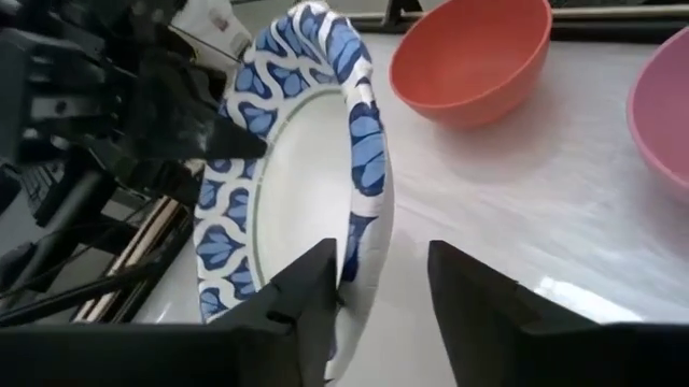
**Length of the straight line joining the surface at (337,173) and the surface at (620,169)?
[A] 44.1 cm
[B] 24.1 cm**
[B] 24.1 cm

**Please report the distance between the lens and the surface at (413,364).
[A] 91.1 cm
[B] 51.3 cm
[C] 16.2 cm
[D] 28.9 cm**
[D] 28.9 cm

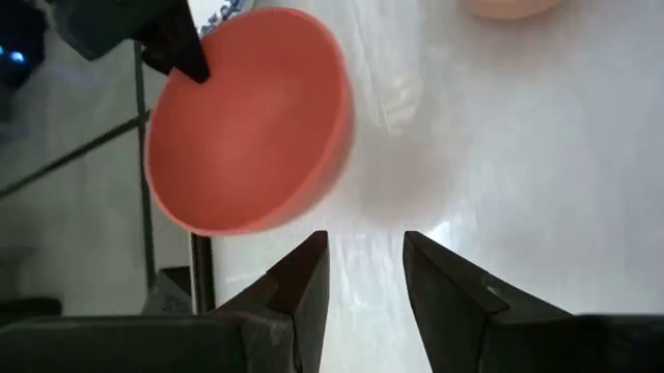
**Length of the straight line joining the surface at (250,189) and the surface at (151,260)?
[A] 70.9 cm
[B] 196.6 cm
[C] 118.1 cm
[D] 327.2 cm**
[B] 196.6 cm

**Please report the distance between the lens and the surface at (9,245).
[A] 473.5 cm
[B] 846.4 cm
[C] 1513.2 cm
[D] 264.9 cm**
[D] 264.9 cm

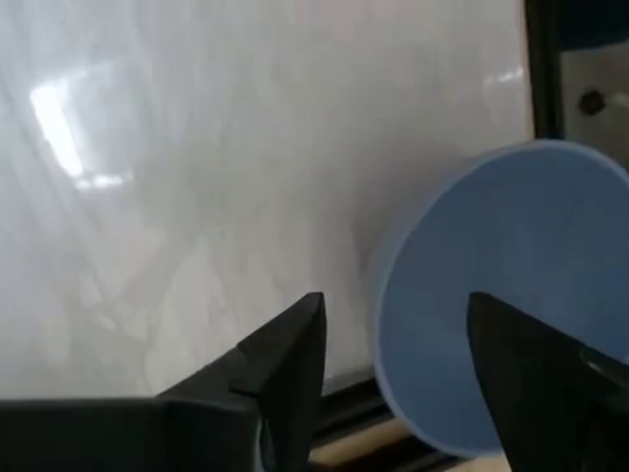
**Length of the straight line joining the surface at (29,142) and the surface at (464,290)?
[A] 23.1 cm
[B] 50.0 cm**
[A] 23.1 cm

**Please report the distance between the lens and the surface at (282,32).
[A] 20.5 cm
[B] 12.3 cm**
[A] 20.5 cm

